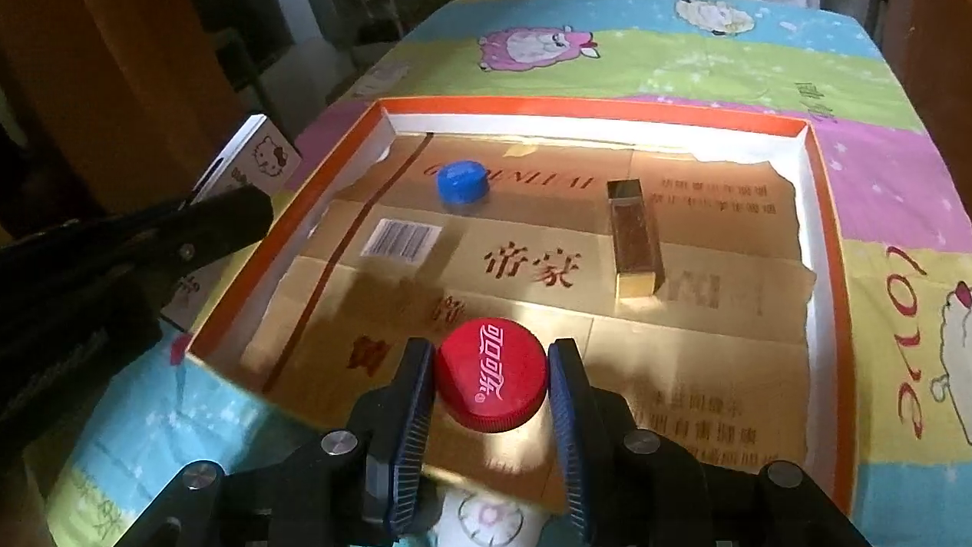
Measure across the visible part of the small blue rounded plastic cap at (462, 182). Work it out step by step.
True size ~ 3.0 cm
Endpoints: (437, 184), (488, 181)
Size in pixels = sqrt((488 - 437)**2 + (184 - 181)**2) = 51 px
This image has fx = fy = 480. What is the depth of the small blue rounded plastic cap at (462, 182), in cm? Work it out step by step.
Distance from the camera = focal length * true size / size in pixels = 480 * 3.0 / 51 = 28.2 cm
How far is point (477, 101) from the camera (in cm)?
31.3
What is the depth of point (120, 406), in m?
0.22
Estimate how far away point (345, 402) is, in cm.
20.6
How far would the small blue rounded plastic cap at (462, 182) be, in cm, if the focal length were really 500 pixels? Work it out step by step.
Distance from the camera = focal length * true size / size in pixels = 500 * 3.0 / 51 = 29.4 cm
